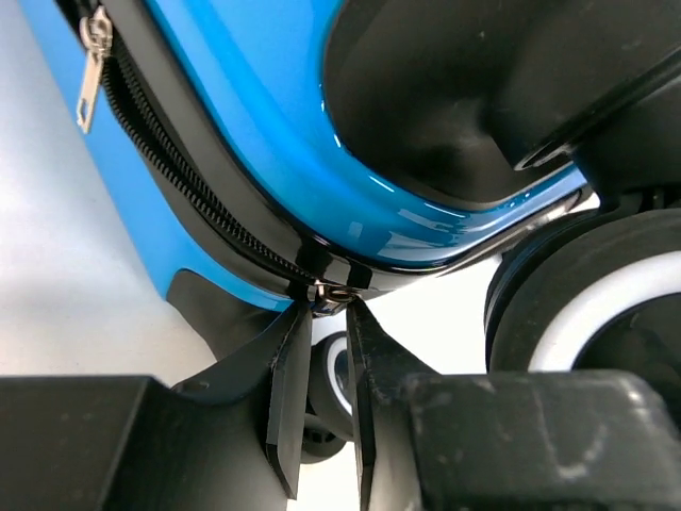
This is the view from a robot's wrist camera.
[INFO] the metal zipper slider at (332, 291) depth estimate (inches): 5.1
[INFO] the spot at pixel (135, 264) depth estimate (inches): 8.8
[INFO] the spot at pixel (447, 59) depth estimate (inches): 2.8
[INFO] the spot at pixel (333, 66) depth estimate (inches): 3.1
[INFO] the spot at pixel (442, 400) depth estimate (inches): 1.3
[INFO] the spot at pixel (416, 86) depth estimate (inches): 3.0
